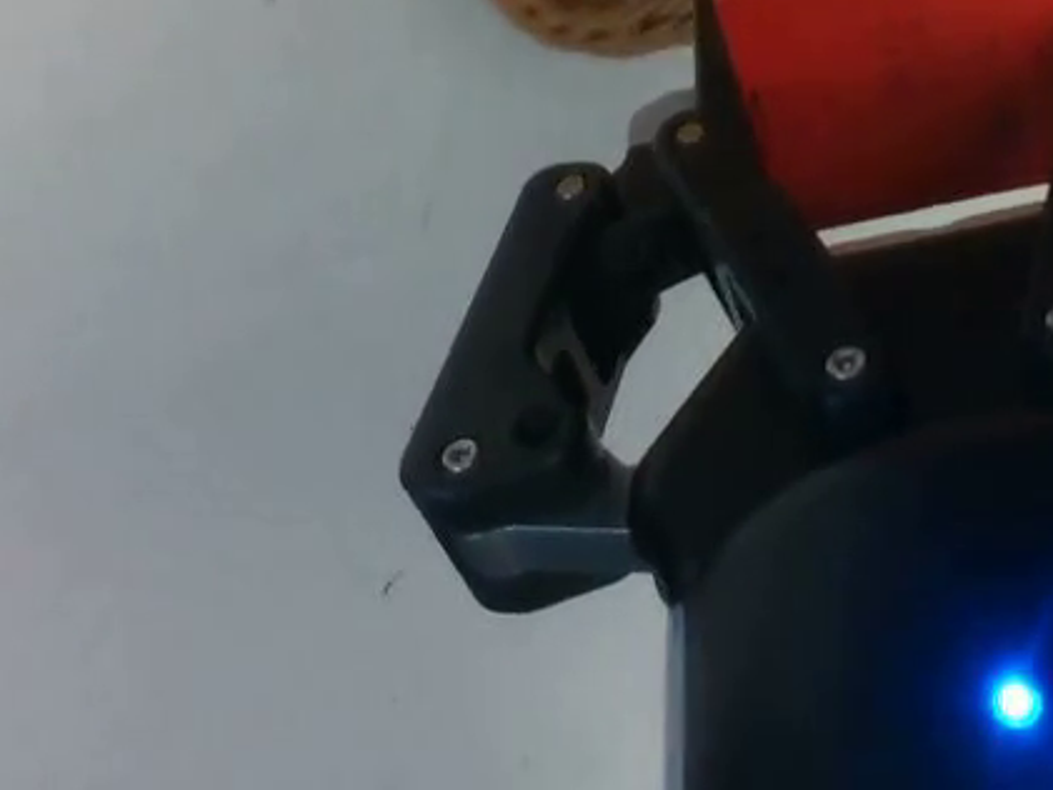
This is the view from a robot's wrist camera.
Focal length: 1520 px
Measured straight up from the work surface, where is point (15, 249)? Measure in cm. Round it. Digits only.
0

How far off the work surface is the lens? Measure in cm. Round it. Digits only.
38

